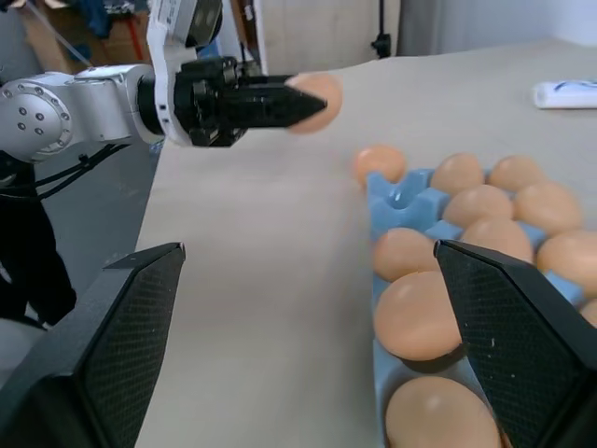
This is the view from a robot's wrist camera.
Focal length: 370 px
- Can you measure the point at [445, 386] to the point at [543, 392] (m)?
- 0.10 metres
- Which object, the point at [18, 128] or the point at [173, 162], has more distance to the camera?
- the point at [173, 162]
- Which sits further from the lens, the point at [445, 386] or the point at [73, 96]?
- the point at [73, 96]
